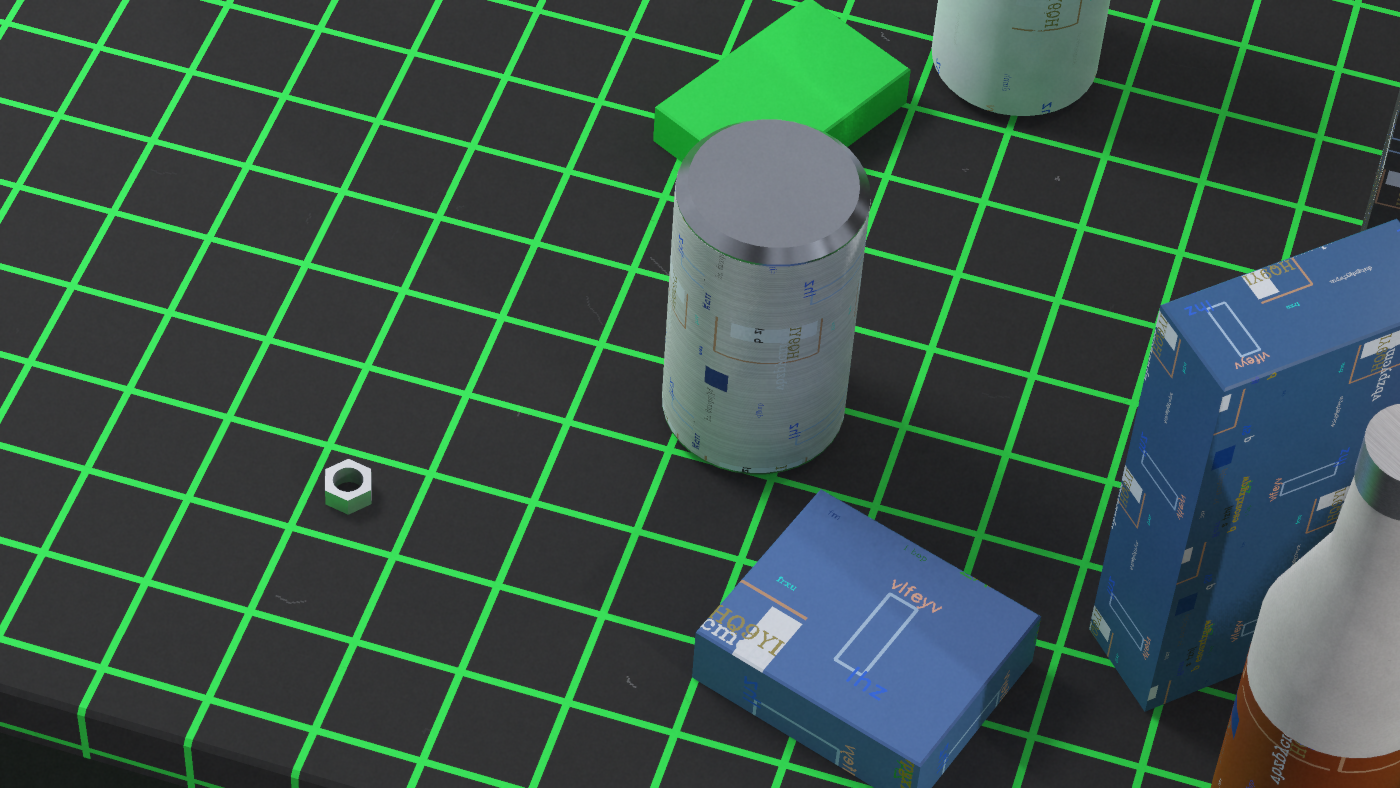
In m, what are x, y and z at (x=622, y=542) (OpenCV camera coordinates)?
(-0.027, 0.052, 1.322)

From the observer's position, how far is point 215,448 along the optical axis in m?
1.339

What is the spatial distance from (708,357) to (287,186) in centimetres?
21.0

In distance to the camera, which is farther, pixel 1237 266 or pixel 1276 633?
pixel 1237 266

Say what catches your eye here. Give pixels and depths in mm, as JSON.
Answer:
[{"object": "box", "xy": [1243, 454], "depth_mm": 1185}]

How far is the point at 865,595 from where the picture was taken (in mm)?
1278

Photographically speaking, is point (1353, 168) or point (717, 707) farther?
point (1353, 168)

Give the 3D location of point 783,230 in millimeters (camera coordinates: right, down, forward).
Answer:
(28, -54, 1254)

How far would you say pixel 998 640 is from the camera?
1269 millimetres

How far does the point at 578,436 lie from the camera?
1.350m

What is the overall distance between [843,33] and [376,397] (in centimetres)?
24.2

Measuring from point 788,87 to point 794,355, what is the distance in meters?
0.179

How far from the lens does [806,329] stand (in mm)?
1280

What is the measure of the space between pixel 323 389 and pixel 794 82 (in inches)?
8.74

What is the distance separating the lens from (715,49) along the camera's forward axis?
4.836ft

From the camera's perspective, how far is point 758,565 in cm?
128.3

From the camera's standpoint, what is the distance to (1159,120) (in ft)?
4.794

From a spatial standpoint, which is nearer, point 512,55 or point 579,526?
point 579,526
